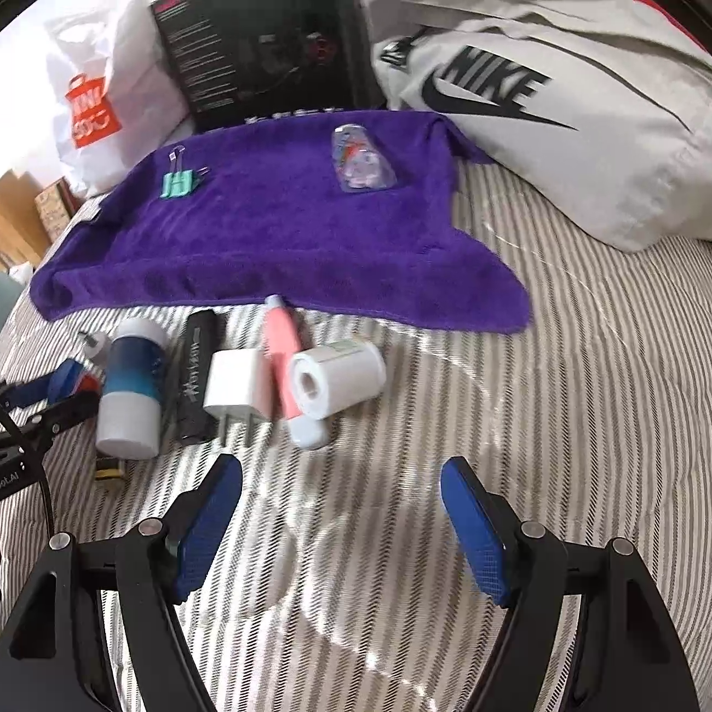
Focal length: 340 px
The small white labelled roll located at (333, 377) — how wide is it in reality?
2.7 cm
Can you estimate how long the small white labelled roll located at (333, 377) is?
4.1 cm
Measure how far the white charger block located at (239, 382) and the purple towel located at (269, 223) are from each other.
13.7 cm
